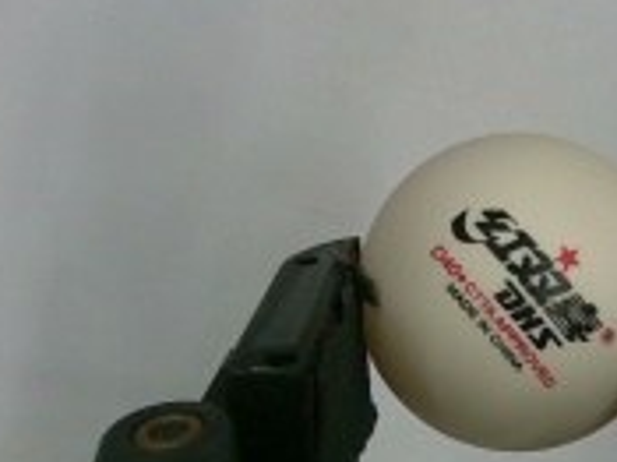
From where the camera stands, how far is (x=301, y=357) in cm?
7.5

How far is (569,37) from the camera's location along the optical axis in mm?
275

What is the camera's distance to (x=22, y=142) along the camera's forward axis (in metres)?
0.289

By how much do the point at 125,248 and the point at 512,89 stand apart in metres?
0.147

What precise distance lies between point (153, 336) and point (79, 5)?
0.123 metres

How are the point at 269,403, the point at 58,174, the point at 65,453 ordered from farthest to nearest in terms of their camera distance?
the point at 58,174 → the point at 65,453 → the point at 269,403

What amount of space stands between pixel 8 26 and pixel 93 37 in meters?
0.030

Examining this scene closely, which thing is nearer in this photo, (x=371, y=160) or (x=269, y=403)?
(x=269, y=403)

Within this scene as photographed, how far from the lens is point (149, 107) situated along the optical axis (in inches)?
11.27

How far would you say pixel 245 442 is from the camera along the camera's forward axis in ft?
0.248

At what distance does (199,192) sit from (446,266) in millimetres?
198

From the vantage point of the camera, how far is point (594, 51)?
10.73 inches

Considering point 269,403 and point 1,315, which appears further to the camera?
point 1,315

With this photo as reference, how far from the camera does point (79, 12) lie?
0.973 feet

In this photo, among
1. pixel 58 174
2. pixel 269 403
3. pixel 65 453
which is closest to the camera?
pixel 269 403

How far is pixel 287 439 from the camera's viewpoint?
7.5 cm

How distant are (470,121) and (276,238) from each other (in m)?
0.080

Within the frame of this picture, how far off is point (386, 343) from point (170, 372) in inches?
7.21

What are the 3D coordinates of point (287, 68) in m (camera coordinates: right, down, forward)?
(-0.006, -0.058, 0.284)

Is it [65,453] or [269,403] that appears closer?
[269,403]

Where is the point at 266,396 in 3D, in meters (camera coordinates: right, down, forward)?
(-0.004, 0.016, 0.074)

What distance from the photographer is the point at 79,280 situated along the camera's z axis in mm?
276

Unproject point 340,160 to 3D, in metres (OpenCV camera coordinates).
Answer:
(0.012, -0.025, 0.275)
